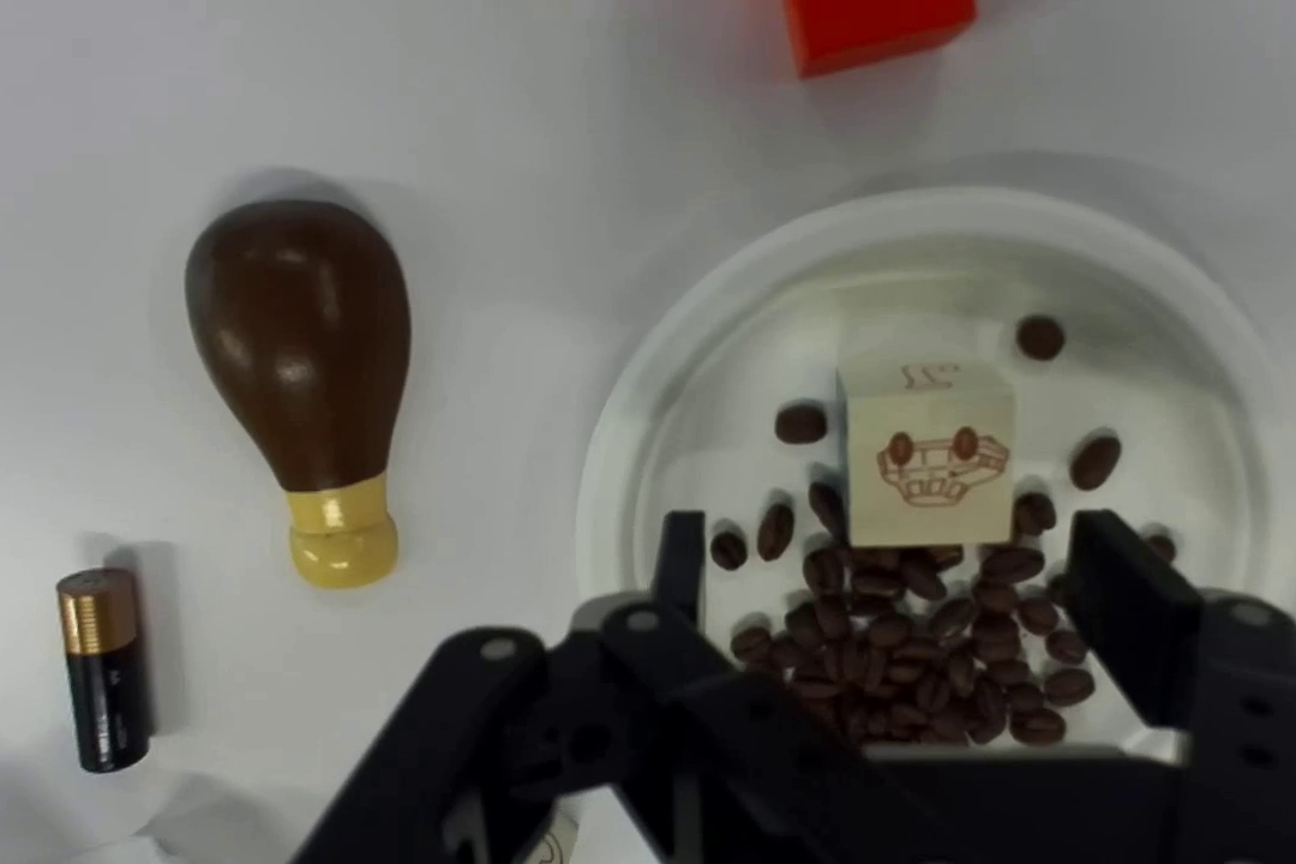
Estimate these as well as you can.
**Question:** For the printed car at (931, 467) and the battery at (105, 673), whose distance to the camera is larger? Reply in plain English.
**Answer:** Depth comparison of the printed car at (931, 467) and the battery at (105, 673): the farther is the battery.

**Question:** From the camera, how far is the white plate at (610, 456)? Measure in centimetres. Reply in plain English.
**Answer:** Looking through the camera, the white plate at (610, 456) is about 18.6 cm away.

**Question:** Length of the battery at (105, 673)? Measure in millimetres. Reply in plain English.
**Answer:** Measured end to end, the battery at (105, 673) is approximately 50 mm.

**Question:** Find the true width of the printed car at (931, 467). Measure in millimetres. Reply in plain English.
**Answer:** A gripper closing on the printed car at (931, 467) needs an opening of about 12 mm.

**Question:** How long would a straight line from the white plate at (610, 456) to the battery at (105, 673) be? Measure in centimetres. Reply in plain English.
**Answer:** The white plate at (610, 456) and the battery at (105, 673) sit about 13.2 cm from each other.

